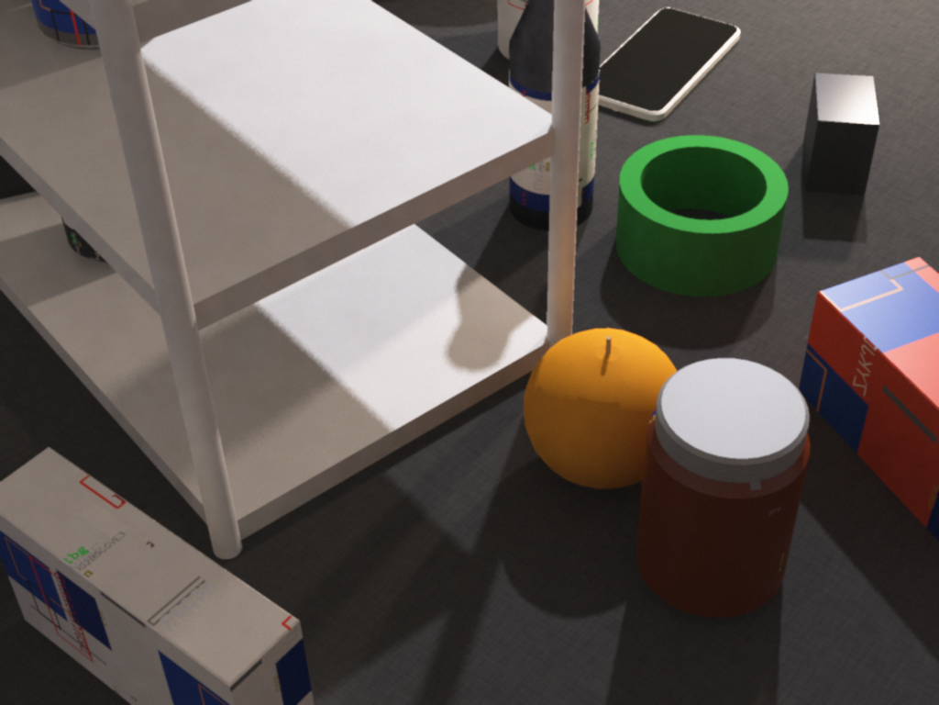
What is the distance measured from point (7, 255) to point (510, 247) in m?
0.311

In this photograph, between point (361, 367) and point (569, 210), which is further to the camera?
point (361, 367)

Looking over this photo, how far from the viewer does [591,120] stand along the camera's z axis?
84.5cm

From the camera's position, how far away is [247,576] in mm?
687

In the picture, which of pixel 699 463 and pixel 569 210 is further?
pixel 569 210

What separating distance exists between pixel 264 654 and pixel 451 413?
0.800 feet

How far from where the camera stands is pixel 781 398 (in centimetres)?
61.5

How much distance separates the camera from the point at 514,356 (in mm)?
779

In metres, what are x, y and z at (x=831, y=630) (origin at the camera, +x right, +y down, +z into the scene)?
(0.171, 0.131, 0.657)

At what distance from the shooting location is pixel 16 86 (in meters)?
0.732

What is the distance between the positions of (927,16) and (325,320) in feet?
1.868

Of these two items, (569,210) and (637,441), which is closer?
(637,441)

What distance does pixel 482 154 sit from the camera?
0.677 meters

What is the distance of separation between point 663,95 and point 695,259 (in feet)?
0.692

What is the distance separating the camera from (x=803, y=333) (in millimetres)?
811

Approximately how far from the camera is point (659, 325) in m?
0.819

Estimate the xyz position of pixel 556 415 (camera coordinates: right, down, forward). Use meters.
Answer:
(0.043, 0.031, 0.684)
